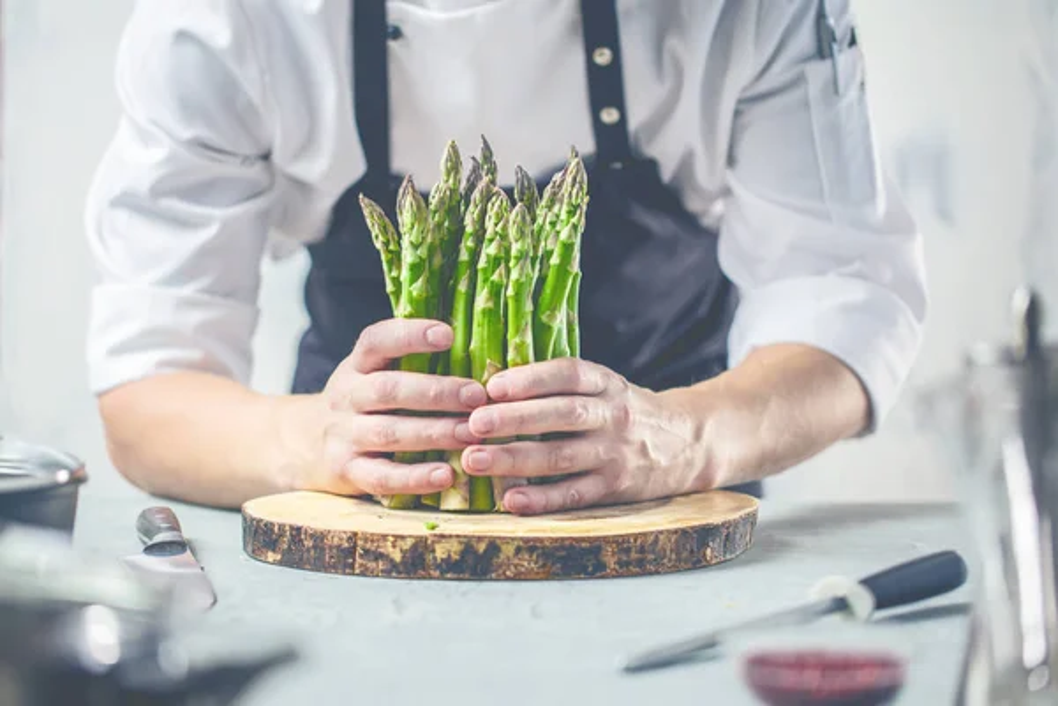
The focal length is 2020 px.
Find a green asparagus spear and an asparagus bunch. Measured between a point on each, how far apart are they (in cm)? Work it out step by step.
Green asparagus spear: at (411, 292), depth ≈ 109.1 cm
Asparagus bunch: at (484, 283), depth ≈ 108.4 cm
Gap across the image ≈ 4.0 cm
Depth gap = 109.1 - 108.4 = 0.7 cm
Distance = sqrt(gap across the image^2 + depth gap^2) = sqrt(4.0^2 + 0.7^2) = 4.1 cm
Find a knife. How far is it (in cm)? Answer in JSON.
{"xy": [827, 604], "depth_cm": 90.7}
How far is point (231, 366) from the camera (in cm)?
129.9
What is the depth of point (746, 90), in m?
1.311
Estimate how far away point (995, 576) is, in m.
0.788
